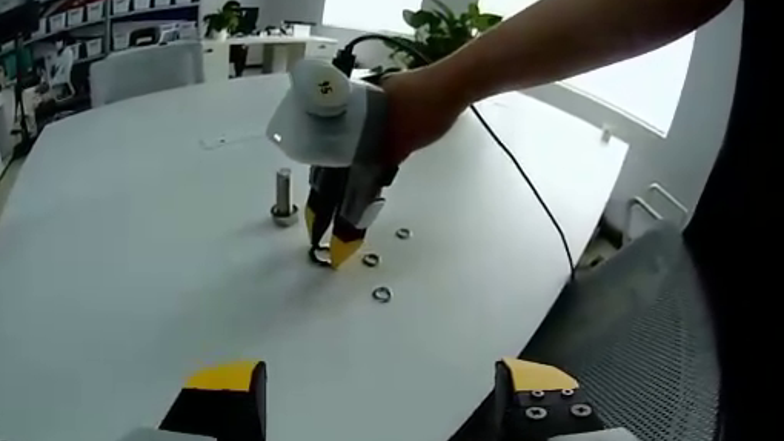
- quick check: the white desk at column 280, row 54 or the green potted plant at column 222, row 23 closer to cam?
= green potted plant
